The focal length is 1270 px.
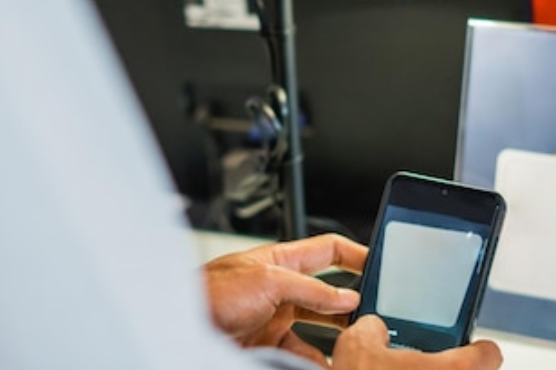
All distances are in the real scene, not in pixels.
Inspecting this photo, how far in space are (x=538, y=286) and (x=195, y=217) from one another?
0.49 metres

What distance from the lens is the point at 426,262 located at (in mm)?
1022

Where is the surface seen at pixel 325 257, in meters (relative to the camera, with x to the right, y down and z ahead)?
(0.04, 0.06, 1.10)

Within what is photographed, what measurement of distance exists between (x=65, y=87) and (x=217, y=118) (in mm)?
868

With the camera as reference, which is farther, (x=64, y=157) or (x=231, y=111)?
(x=231, y=111)

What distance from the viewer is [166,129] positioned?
4.80 ft

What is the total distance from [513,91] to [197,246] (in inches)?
16.6

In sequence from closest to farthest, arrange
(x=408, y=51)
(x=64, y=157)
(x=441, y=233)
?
1. (x=64, y=157)
2. (x=441, y=233)
3. (x=408, y=51)

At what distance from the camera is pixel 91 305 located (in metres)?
0.58

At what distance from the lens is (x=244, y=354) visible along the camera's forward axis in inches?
28.1

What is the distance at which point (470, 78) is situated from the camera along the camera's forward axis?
118 centimetres

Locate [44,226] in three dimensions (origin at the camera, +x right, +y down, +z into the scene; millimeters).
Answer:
(-103, 18, 564)

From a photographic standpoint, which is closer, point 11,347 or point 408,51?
point 11,347

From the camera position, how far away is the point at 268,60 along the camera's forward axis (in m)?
1.36

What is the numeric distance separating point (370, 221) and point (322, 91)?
0.15 meters

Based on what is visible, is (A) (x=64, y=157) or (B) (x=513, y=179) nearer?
(A) (x=64, y=157)

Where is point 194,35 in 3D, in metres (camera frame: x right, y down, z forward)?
(-0.09, -0.16, 1.38)

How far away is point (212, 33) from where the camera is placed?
137cm

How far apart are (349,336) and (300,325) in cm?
13

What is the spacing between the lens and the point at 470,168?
1188 mm

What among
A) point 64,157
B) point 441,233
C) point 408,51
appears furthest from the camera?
point 408,51

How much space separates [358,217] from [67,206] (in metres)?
0.83

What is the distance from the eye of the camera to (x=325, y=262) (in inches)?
43.2
